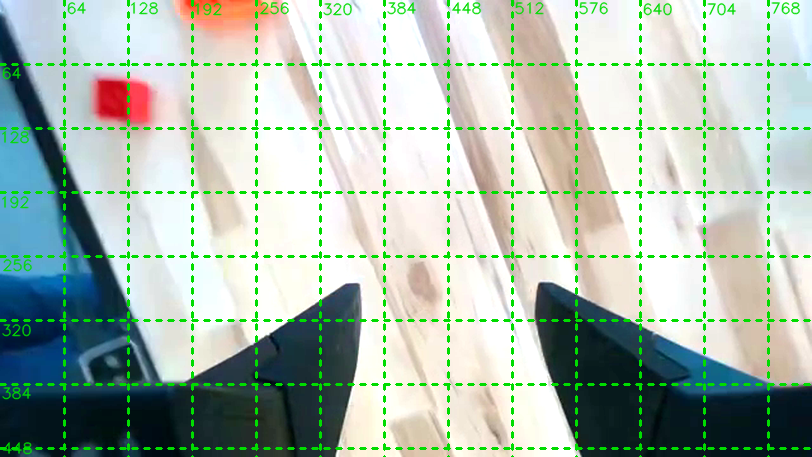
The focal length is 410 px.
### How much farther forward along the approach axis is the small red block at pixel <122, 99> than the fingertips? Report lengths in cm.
~23.0 cm

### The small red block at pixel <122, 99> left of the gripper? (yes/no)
yes

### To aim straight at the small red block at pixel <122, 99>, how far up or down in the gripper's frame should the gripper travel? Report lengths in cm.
up by 3.9 cm

